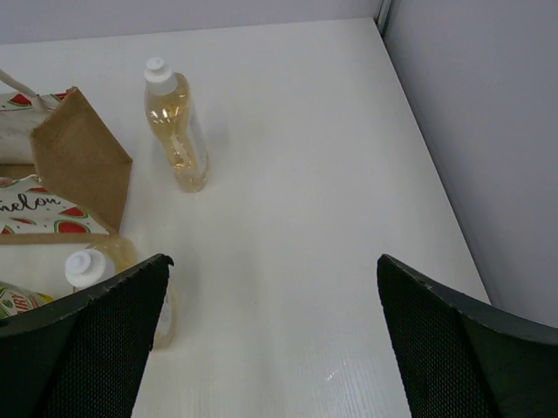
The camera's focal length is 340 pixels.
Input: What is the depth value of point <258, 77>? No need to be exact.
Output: 0.60 m
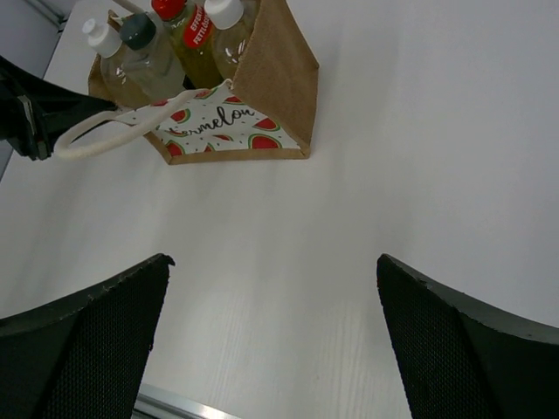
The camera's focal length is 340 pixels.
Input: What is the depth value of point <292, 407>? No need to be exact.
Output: 0.34 m
